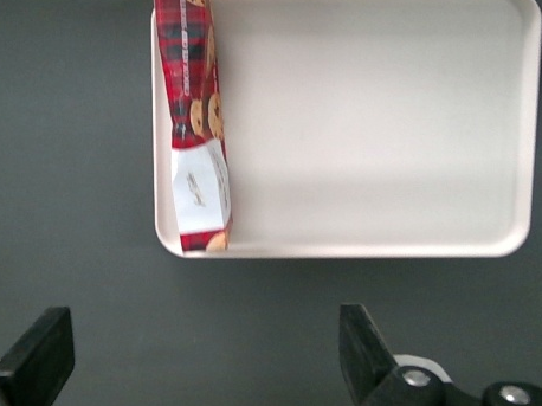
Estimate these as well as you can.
Operator: how much further forward from the fingertips to the tray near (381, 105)
Robot: Something like 30.4 centimeters.
Operator: Left/right offset of the tray with respect to the end effector?
Robot: That's 15.8 centimeters right.
